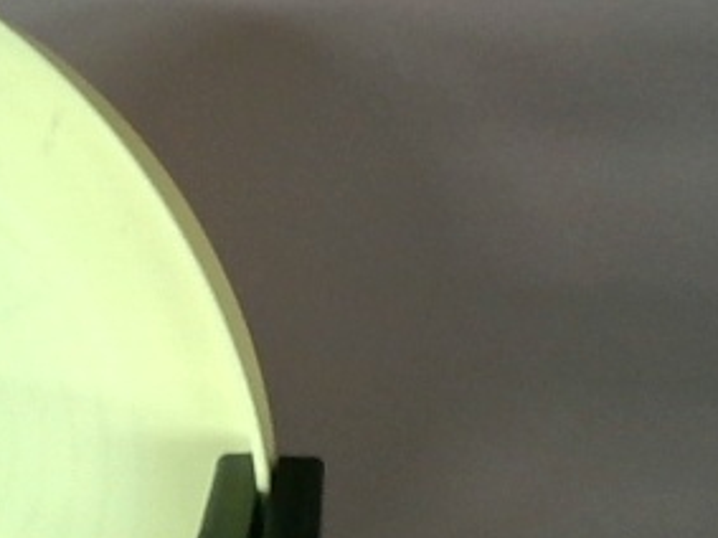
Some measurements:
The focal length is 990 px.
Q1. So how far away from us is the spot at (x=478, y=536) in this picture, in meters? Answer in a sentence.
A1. That's 0.337 metres.

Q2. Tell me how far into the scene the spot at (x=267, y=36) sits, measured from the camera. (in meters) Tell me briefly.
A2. Roughly 0.287 metres.

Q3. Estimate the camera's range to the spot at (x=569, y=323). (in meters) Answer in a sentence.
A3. The spot at (x=569, y=323) sits about 0.312 metres away.

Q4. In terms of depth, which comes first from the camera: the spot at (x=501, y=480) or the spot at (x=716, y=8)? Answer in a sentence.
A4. The closer one is the spot at (x=716, y=8).

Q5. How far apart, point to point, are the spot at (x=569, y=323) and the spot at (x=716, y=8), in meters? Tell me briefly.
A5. About 0.105 metres apart.

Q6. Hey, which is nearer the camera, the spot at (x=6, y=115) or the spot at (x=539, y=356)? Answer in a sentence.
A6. The spot at (x=6, y=115) is in front.

